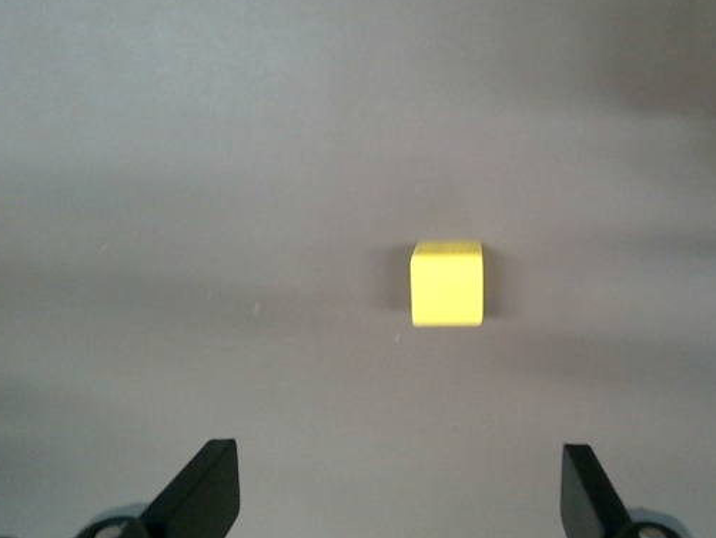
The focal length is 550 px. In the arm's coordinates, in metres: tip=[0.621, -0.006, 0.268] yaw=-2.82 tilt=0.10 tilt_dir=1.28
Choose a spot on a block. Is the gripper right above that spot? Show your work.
Block: at (448, 283)
Going straight down, the gripper lands at: (440, 280)
Error right in the picture ≈ 0.006 m
Error up in the picture ≈ -0.002 m
Picture right, in the arm's axes = (cos(yaw), sin(yaw)) = (cos(-2.82), sin(-2.82)) = (-0.949, -0.316)
Picture up, in the arm's axes = (-sin(yaw), cos(yaw)) = (0.316, -0.949)
Move = error right × picture right + error up × picture up = 0.006 × (-0.949, -0.316) + (-0.002) × (0.316, -0.949) = (-0.006, 0.000) m
Target = tip + move = (0.621, -0.006) + (-0.006, 0.000) = (0.615, -0.006) m
Length of the move = √((-0.006)² + 0.000²) = 0.006 m
Lined up (within 0.02 m)? 0.006 < 0.02, so yes
